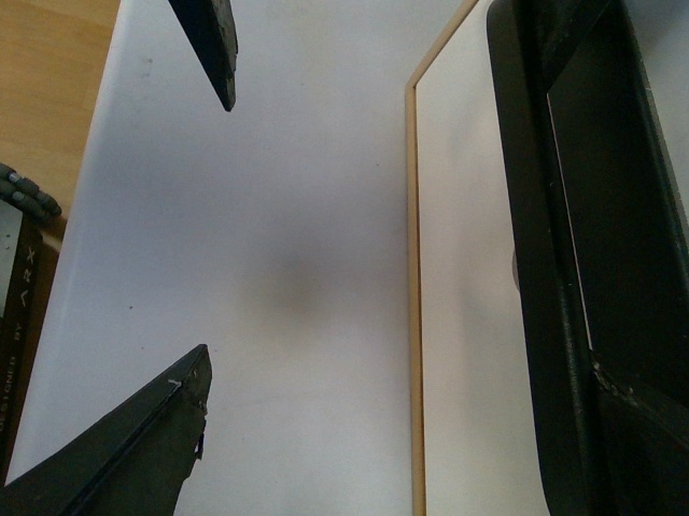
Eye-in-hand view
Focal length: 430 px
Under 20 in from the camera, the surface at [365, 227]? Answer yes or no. Yes
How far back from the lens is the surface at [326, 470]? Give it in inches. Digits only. 8.9
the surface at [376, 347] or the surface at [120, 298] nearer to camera surface at [120, 298]
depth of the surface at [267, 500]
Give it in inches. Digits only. 8.3
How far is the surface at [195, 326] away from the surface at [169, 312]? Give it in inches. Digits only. 0.6
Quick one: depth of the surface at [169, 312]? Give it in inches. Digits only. 8.8
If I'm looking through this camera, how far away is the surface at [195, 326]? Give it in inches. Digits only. 8.9
